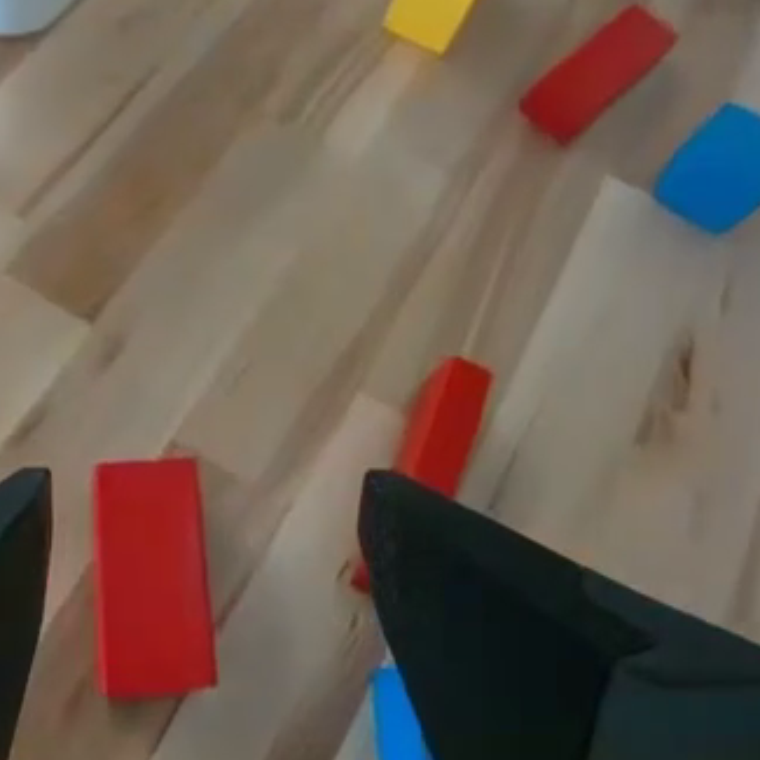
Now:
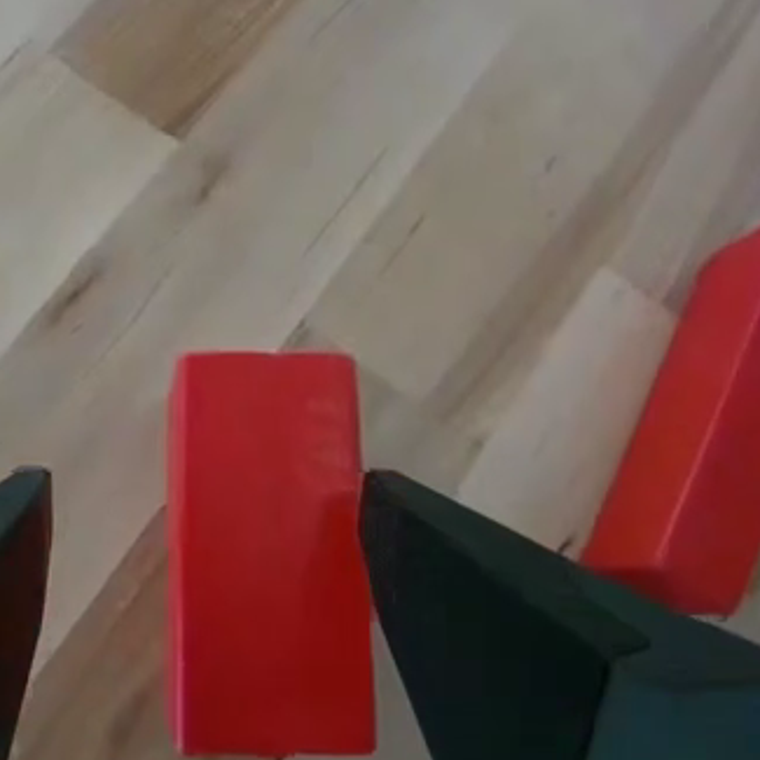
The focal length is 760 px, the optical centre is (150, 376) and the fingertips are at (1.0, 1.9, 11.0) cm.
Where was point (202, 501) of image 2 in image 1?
[112, 556]
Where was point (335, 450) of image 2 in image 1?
[187, 518]
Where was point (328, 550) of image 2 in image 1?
[187, 582]
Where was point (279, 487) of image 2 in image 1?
[157, 545]
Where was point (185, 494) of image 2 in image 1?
[102, 552]
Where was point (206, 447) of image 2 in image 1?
[113, 520]
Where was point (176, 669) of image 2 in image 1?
[100, 658]
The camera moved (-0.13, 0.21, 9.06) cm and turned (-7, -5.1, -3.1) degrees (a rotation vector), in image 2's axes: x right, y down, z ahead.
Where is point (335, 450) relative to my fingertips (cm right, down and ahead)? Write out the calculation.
Same point in image 1: (187, 518)
Lens distortion: small
Corrected for the turn = (187, 518) rotated by (7, 5.1, 3.1) degrees = (249, 428)
Shift in x = 249 − 335 = -86 px
Pixels from centre = 249 − 150 = 99 px
Depth = (focal length × move right − pixels from centre × move ahead) / shift = (760 × (-0.13) − 99 × 9.06) / (-86) = (-98.8 − 896.94) / (-86) = -995.74 / (-86) = 11.6 cm
Right of the camera = (x − centre x) × depth / focal length = (335 − 150) × 11.6 / 760 = 2.8 cm
Down from the camera = (y − centre y) × depth / focal length = (450 − 376) × 11.6 / 760 = 1.1 cm
From the fingertips = (right, down, depth) − fingertips = (2.8, 1.1, 11.6) − (1.0, 1.9, 11.0) = (1.8, -0.8, 0.6) cm
If I closed now, would that point be between the fingertips? maybe
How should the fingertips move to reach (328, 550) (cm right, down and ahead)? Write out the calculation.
Same point in image 1: (187, 582)
Lens distortion: small
Corrected for the turn = (187, 582) rotated by (7, 5.1, 3.1) degrees = (245, 490)
Shift in x = 245 − 328 = -83 px
Pixels from centre = 245 − 150 = 95 px
Depth = (focal length × move right − pixels from centre × move ahead) / shift = (760 × (-0.13) − 95 × 9.06) / (-83) = (-98.8 − 860.7) / (-83) = -959.5 / (-83) = 11.6 cm
Right of the camera = (x − centre x) × depth / focal length = (328 − 150) × 11.6 / 760 = 2.7 cm
Down from the camera = (y − centre y) × depth / focal length = (550 − 376) × 11.6 / 760 = 2.7 cm
From the fingertips = (right, down, depth) − fingertips = (2.7, 2.7, 11.6) − (1.0, 1.9, 11.0) = (1.7, 0.8, 0.6) cm
If I closed now, would that point be between the fingertips? yes
